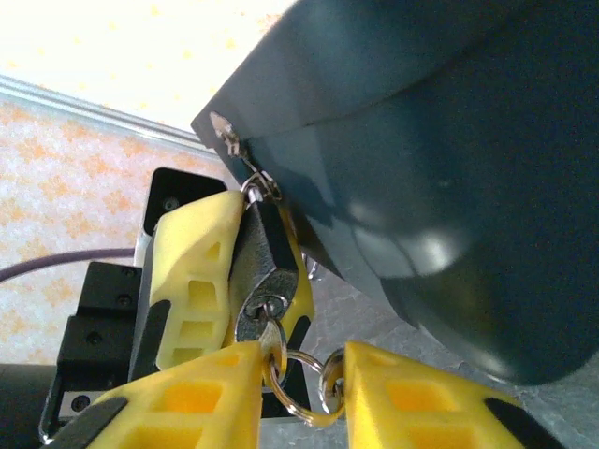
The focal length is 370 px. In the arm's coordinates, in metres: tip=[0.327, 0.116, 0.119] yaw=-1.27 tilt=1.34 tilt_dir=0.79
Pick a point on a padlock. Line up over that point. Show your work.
Padlock: at (260, 267)
Where the gripper would land: (330, 361)
Error right in the image ≈ 0.005 m, after correcting for the viewing angle (in raw pixels, the point is left of the landing spot)
Error up in the image ≈ 0.020 m
Image right, in the arm's axes = (cos(yaw), sin(yaw)) = (cos(-1.27), sin(-1.27)) = (0.296, -0.955)
Image up, in the arm's axes = (-sin(yaw), cos(yaw)) = (0.955, 0.296)
Move = error right × image right + error up × image up = 0.005 × (0.296, -0.955) + 0.020 × (0.955, 0.296) = (0.021, 0.001) m
New position = tip + move = (0.327, 0.116) + (0.021, 0.001) = (0.348, 0.117) m
Length of the move = √(0.021² + 0.001²) = 0.021 m
Lined up before the move (within 0.02 m)? 0.021 ≥ 0.02, so no
